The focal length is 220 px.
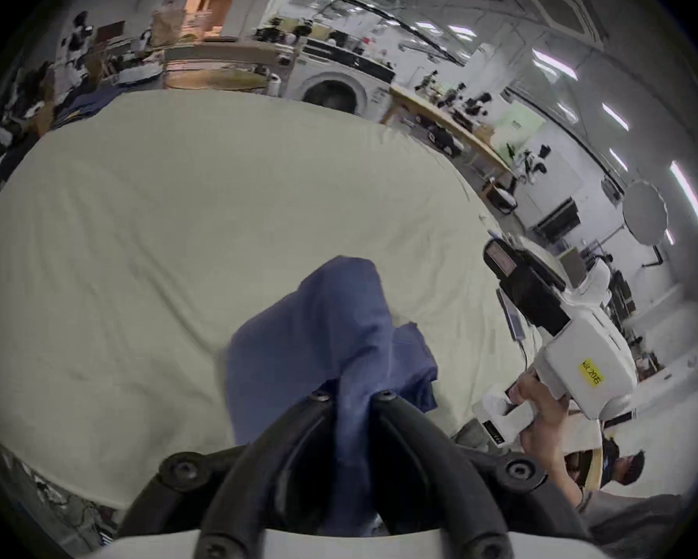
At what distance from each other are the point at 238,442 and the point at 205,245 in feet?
0.812

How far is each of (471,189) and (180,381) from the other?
127.8 cm

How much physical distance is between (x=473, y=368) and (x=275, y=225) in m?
0.439

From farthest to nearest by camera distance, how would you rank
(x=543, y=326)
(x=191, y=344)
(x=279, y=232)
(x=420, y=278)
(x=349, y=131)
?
(x=349, y=131) → (x=420, y=278) → (x=279, y=232) → (x=191, y=344) → (x=543, y=326)

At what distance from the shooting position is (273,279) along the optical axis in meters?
0.286

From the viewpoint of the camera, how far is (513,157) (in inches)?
111.18

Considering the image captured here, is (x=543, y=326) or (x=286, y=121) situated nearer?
(x=543, y=326)

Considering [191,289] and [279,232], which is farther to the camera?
[279,232]

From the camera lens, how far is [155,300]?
0.649 ft

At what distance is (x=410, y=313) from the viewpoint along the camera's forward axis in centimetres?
36.1

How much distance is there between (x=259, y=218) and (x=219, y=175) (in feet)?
0.433

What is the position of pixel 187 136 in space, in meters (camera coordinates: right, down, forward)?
(-0.370, -0.328, 0.352)

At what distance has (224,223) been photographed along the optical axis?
0.294 m

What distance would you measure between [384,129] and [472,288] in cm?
80.4

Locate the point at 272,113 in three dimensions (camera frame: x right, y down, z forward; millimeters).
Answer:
(-242, -526, 553)

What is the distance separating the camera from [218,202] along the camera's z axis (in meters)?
0.306

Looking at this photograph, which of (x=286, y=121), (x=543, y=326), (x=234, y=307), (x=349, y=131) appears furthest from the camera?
(x=349, y=131)

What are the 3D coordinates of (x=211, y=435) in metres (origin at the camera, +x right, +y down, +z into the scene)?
(-0.139, 0.157, 0.160)

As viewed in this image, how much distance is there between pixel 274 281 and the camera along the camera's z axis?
285 mm

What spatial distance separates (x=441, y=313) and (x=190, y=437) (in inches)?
16.80

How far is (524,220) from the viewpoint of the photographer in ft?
11.757

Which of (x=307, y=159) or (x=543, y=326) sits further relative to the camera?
(x=307, y=159)

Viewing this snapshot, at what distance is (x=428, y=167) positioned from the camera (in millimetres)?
802
